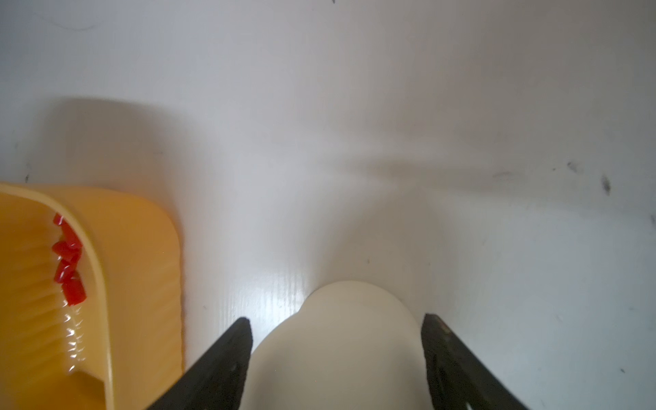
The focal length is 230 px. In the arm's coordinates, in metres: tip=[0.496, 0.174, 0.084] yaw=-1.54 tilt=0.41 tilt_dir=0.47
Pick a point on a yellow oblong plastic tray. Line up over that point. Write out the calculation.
Yellow oblong plastic tray: pixel (83, 353)
Where the gripper would land: (353, 265)
Offset right in the image ≈ -0.280 m
Offset up in the image ≈ -0.110 m
Image right, in the arm's axes = (cos(yaw), sin(yaw)) = (cos(-1.54), sin(-1.54)) = (0.031, -1.000)
Image up, in the arm's axes = (-sin(yaw), cos(yaw)) = (1.000, 0.031)
Move = offset right · image right + offset up · image up = -0.280 · (0.031, -1.000) + (-0.110) · (1.000, 0.031) = (-0.119, 0.277) m
Target = tip + move = (0.496, 0.174) + (-0.119, 0.277) = (0.377, 0.451) m
Length of the move = √((-0.119)² + 0.277²) = 0.301 m
Already lined up (within 0.02 m)? 0.301 ≥ 0.02, so no
